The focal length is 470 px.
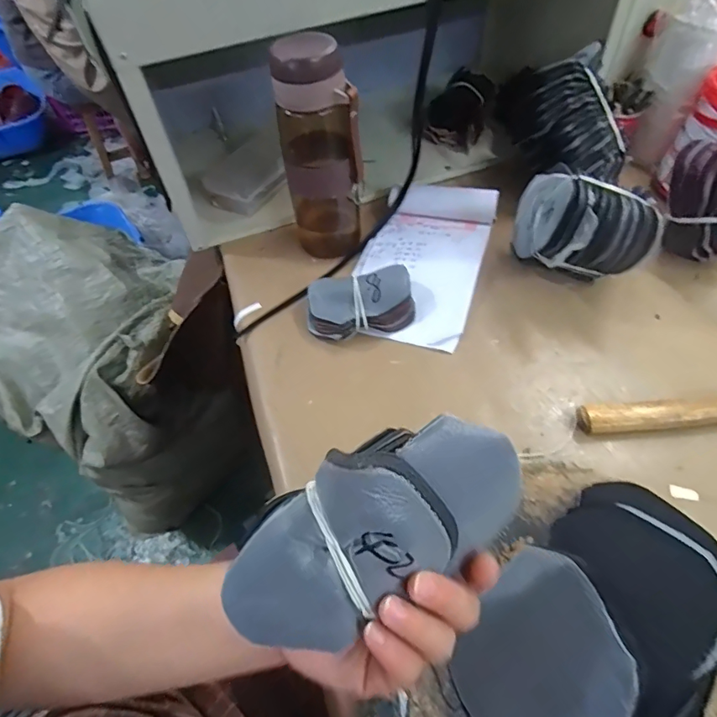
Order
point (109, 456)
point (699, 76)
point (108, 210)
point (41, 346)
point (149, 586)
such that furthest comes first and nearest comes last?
point (108, 210) > point (41, 346) > point (109, 456) > point (699, 76) > point (149, 586)

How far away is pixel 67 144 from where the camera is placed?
6.793 ft

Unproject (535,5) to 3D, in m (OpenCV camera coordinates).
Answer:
(0.248, -0.496, 0.660)

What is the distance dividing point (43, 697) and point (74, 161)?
2236 millimetres

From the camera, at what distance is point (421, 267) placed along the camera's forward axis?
0.54 meters

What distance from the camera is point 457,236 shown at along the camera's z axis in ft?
1.82

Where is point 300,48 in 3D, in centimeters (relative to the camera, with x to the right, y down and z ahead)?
(-5.2, -27.5, 41.6)

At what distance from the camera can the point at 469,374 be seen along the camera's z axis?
465mm

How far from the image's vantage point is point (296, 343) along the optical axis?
1.630 feet

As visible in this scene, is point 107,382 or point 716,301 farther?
point 107,382

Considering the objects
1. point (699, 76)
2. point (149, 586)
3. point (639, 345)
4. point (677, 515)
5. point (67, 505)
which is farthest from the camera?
point (67, 505)

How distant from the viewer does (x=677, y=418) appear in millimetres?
399

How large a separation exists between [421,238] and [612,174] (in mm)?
219

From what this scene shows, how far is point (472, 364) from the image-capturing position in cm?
47.1

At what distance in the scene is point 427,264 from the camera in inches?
21.18

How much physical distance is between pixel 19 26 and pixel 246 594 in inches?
64.29

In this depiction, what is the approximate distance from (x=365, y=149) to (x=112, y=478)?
0.82 metres

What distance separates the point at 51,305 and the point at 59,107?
171.9cm

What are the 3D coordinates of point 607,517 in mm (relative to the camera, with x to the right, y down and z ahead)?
(171, 109, 322)

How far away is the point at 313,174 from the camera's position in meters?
0.51

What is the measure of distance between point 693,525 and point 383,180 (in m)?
0.55

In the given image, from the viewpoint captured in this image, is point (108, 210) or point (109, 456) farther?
point (108, 210)
